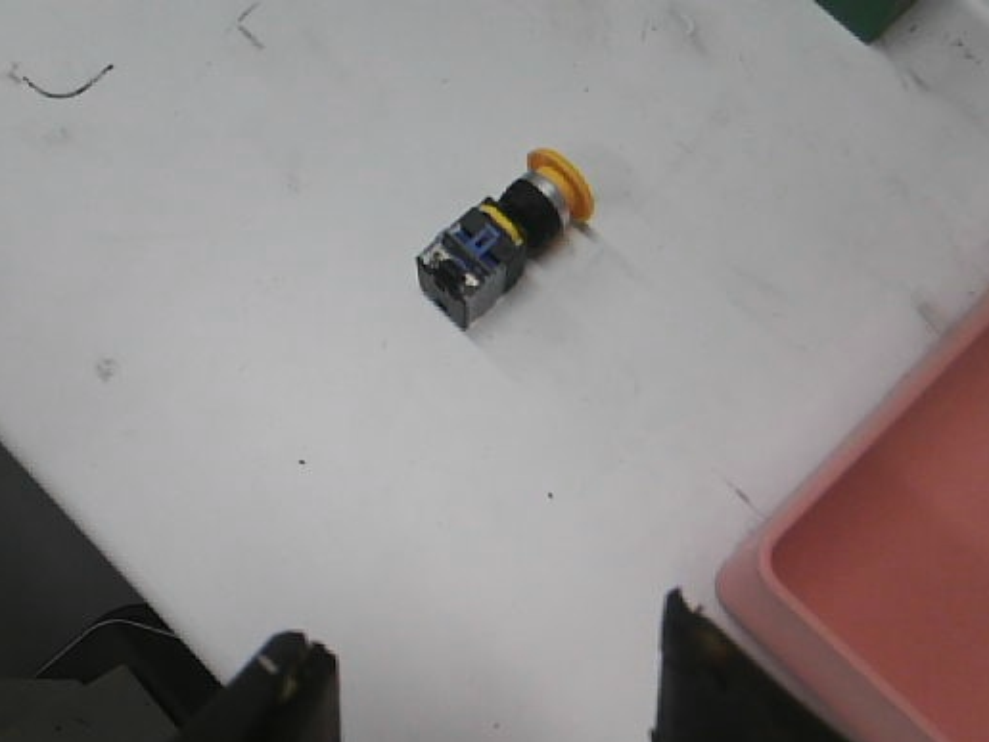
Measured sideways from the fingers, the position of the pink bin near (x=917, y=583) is 17.3 centimetres to the right.
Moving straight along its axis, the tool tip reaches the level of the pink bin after 24.1 centimetres.
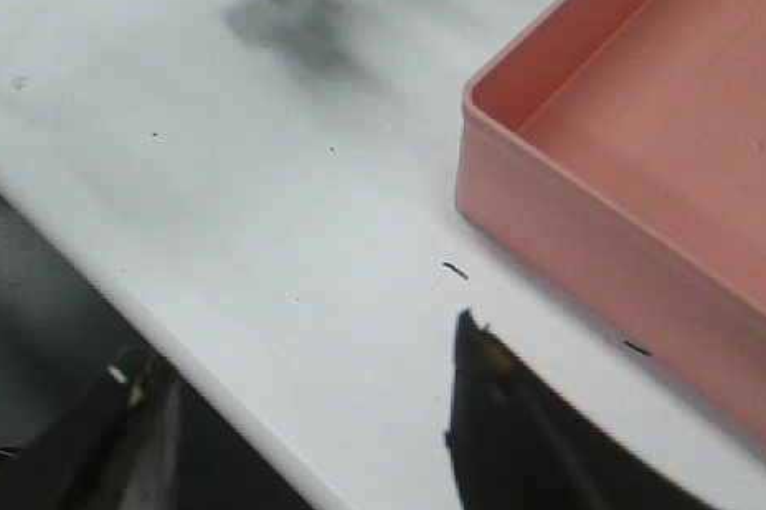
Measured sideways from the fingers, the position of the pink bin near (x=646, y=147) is 19.7 centimetres to the right.
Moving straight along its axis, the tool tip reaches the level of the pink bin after 35.1 centimetres.
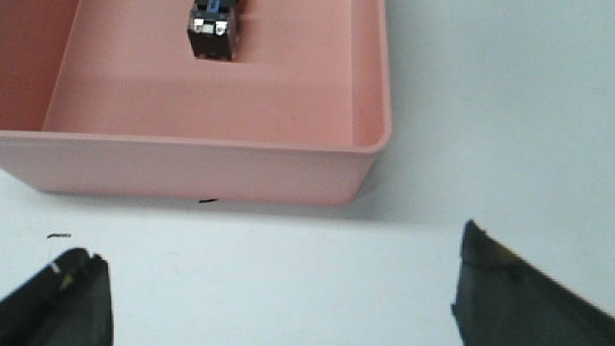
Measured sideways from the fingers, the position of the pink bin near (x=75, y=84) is 14.6 centimetres to the left.
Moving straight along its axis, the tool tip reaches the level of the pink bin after 29.8 centimetres.
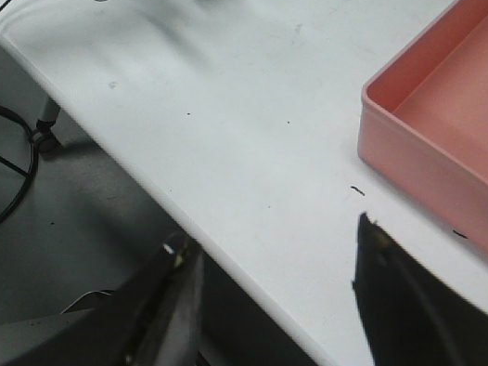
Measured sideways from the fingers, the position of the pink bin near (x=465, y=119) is 19.8 centimetres to the right.
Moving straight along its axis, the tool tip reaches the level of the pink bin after 35.4 centimetres.
